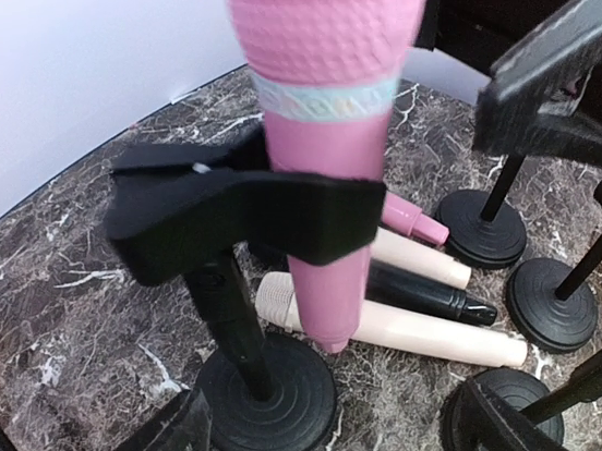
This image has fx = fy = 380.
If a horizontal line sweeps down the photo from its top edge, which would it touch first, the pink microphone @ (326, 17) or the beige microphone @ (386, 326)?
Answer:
The pink microphone
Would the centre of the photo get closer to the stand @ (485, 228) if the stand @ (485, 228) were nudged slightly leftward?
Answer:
Yes
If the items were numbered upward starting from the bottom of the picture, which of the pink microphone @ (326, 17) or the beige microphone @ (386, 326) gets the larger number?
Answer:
The pink microphone
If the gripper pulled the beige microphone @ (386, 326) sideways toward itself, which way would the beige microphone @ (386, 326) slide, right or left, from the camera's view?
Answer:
Left
